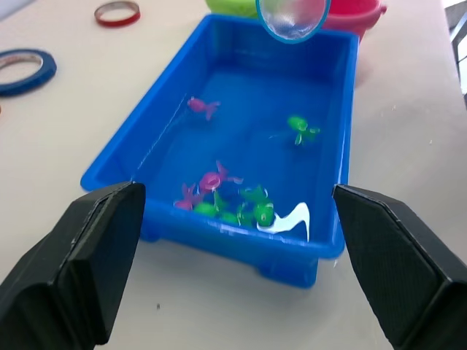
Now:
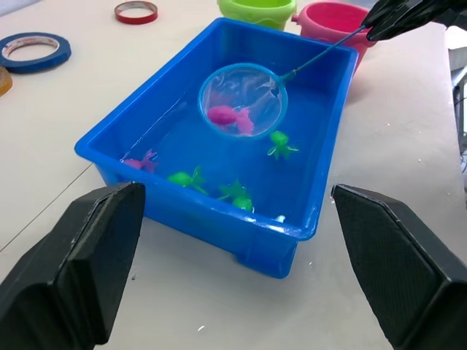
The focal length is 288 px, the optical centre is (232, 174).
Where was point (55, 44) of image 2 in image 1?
[39, 60]
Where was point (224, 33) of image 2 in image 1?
[215, 31]
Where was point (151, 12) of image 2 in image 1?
[133, 11]
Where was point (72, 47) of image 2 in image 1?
[56, 61]
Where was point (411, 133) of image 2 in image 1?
[419, 113]
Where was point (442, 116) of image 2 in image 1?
[449, 90]
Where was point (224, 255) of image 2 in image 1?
[246, 269]
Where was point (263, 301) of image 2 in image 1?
[292, 314]
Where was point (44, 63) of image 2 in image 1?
[30, 84]
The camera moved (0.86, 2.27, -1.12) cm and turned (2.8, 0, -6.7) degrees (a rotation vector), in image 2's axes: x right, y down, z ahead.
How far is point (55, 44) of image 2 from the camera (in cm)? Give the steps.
In image 1: (39, 60)
Lens distortion: small
Corrected for the turn = (39, 60) rotated by (-2.8, 0, 6.7) degrees = (56, 55)
Parallax in y = 55 − 44 = 11 px
Pixels from centre = 55 − 174 = -119 px
Depth = (focal length × move down − pixels from centre × move ahead) ÷ parallax = (288 × 2.27 − (-119) × (-1.12)) ÷ 11 = (653.76 − 133.28) ÷ 11 = 520.48 ÷ 11 = 47.3 cm
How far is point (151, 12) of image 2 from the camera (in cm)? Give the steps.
In image 1: (133, 11)
Lens distortion: small
Corrected for the turn = (133, 11) rotated by (-2.8, 0, 6.7) degrees = (154, 19)
Parallax in y = 19 − 12 = 7 px, too small to triangulate
Depth by eye ≈ 61.3 cm
